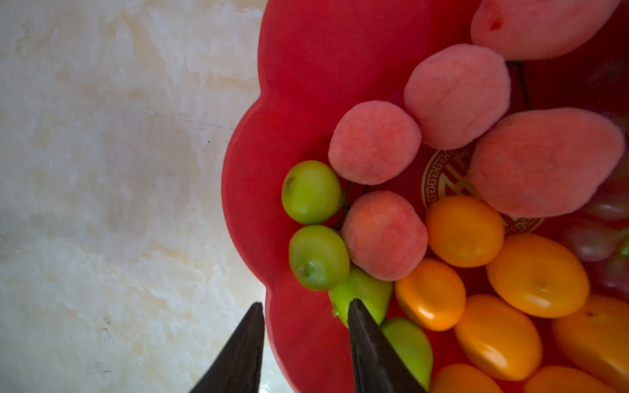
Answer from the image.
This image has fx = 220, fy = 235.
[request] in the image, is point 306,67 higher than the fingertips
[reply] Yes.
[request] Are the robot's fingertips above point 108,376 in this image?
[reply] Yes.
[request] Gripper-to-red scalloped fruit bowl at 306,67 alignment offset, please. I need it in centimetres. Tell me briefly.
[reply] Approximately 0.1 centimetres to the right and 8.8 centimetres up.
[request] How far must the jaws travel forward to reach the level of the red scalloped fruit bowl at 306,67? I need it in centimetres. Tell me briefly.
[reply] That'd be 6.0 centimetres.
